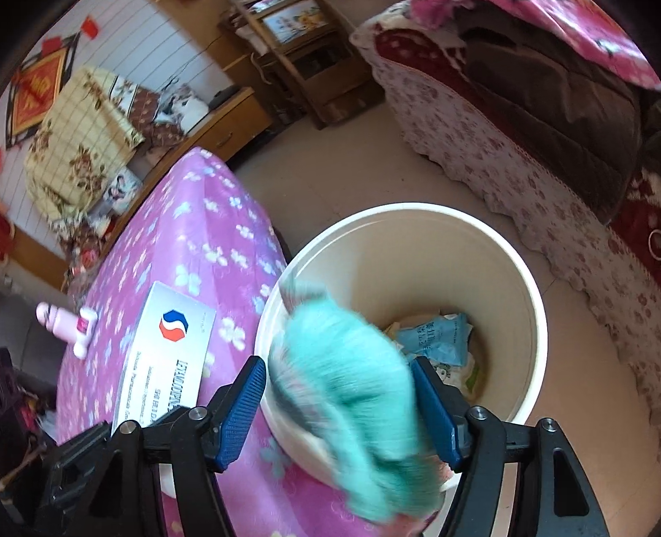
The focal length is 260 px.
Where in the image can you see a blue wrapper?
[437,337]

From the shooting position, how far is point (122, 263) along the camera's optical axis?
434mm

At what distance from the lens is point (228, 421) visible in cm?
6.8

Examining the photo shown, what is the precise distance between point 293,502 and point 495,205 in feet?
2.206

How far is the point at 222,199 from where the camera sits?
1.608 ft

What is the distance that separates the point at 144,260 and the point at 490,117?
22.66 inches

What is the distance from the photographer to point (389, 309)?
39.1cm

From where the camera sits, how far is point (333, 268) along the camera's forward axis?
0.985ft

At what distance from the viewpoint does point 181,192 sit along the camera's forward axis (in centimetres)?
39.7

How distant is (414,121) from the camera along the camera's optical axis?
61.2 centimetres

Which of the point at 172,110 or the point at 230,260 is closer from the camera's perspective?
the point at 230,260

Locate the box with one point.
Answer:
(171, 346)

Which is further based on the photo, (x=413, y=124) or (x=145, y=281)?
(x=413, y=124)

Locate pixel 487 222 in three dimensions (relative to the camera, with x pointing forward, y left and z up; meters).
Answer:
(0.565, -0.394, 0.124)

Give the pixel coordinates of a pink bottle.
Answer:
(66, 325)

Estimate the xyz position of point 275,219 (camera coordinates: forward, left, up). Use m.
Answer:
(0.979, 0.212, 0.189)

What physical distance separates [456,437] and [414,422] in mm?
27

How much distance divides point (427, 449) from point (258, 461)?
0.142 meters

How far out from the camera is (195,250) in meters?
0.296

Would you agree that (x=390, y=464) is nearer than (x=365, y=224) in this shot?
Yes

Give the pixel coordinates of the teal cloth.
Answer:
[344,346]
